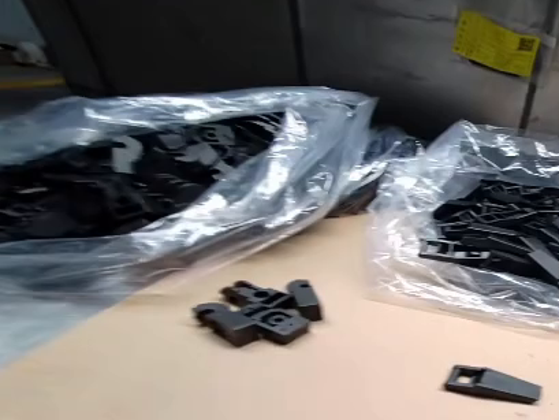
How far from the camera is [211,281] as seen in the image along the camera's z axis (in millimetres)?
350

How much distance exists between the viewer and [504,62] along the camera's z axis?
0.479 meters

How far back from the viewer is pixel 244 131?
0.459 m

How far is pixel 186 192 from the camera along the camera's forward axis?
1.227 ft

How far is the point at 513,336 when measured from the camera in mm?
263

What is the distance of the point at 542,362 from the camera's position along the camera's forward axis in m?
0.232

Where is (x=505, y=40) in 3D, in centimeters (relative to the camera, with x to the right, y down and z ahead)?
(20.4, -23.4, 46.0)

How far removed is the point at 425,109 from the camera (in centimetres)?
61.1

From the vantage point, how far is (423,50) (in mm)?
544

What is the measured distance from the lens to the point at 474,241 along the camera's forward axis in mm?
312
